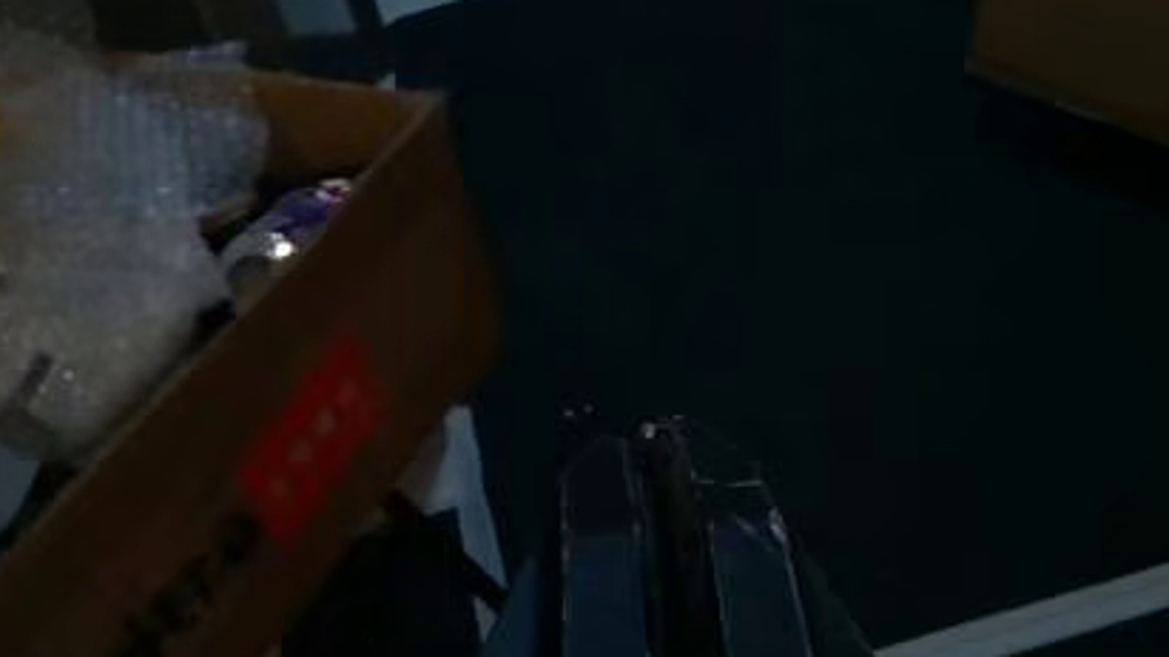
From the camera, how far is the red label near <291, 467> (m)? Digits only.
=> 0.546
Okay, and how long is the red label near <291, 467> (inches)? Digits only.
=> 3.6
